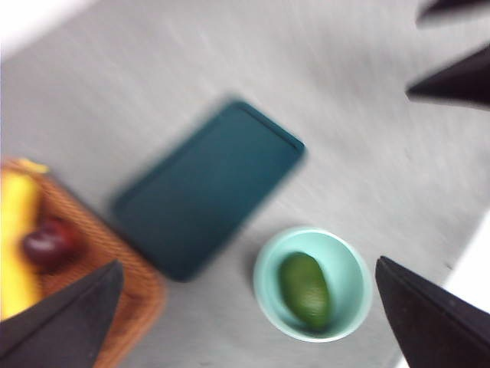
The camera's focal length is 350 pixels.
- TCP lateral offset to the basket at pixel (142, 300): Left: 0.129 metres
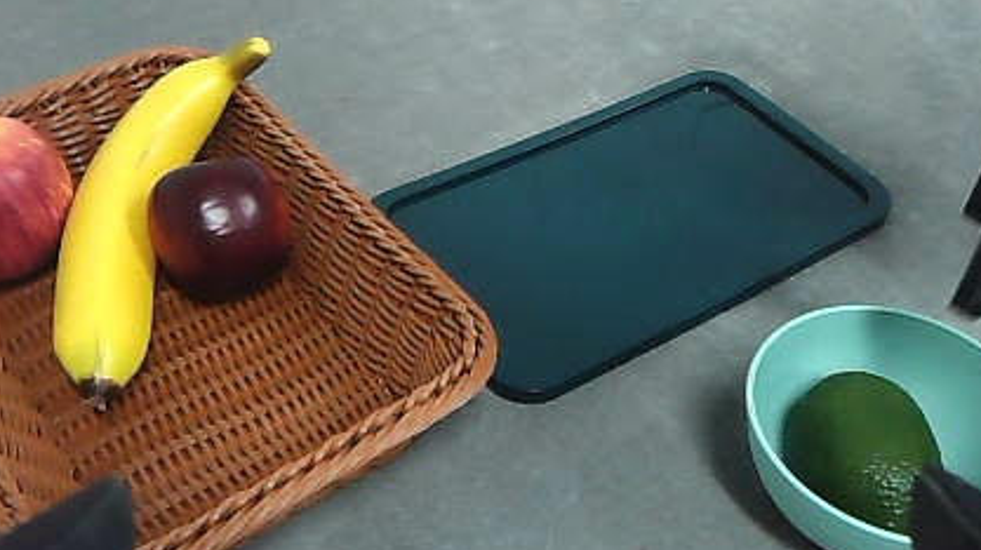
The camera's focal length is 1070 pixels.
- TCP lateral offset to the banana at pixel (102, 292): Left: 0.186 metres
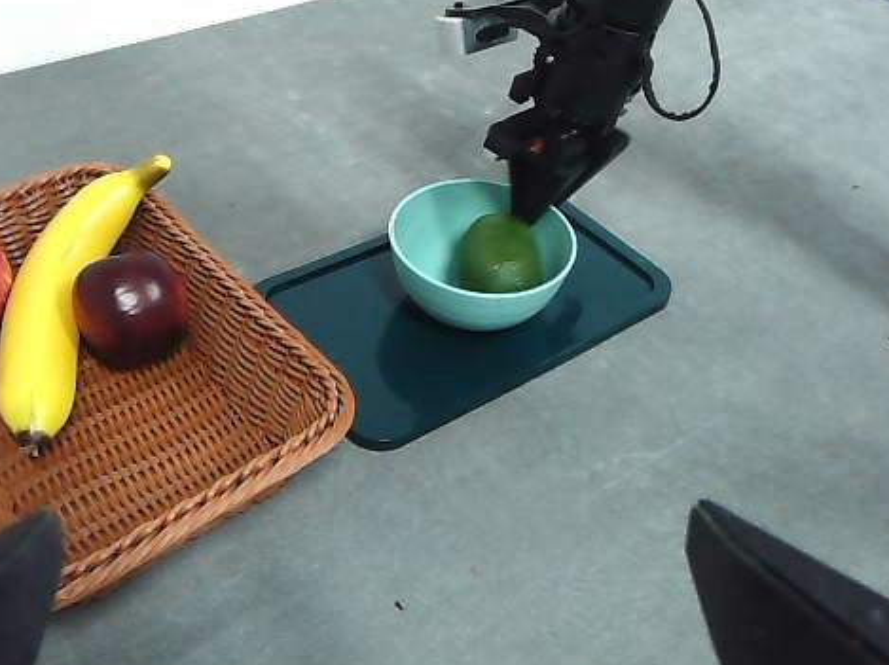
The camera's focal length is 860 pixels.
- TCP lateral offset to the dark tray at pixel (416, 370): Right: 0.022 metres
